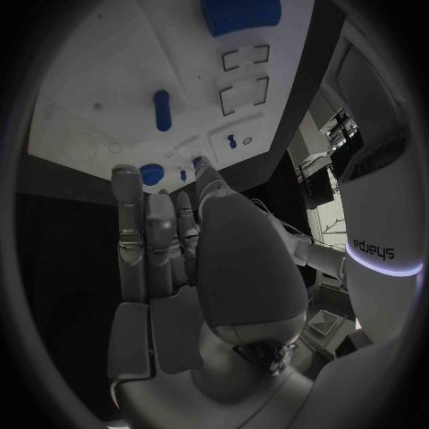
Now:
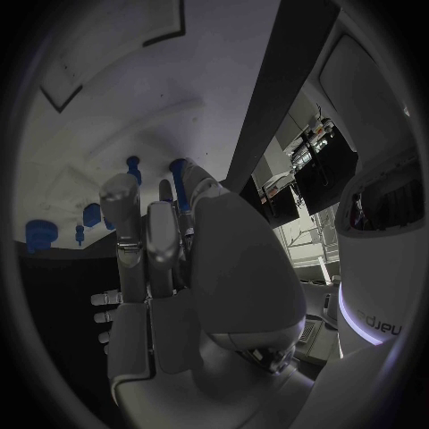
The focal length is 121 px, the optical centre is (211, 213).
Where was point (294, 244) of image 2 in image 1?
[329, 231]
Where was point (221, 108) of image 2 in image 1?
[270, 115]
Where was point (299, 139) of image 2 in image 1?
[334, 121]
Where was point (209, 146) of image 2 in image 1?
[263, 131]
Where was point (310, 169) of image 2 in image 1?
[345, 151]
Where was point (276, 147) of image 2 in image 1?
[312, 126]
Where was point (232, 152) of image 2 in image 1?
[274, 134]
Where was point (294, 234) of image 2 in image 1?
[329, 221]
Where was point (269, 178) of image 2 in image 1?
[306, 157]
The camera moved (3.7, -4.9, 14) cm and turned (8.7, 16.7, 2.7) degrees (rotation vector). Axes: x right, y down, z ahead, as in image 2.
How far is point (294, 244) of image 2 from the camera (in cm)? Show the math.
In image 1: (329, 231)
Lens distortion: too large to triangulate
Depth ≈ 331.4 cm
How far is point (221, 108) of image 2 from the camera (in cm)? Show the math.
In image 1: (270, 115)
Lens distortion: too large to triangulate
Depth ≈ 9.4 cm
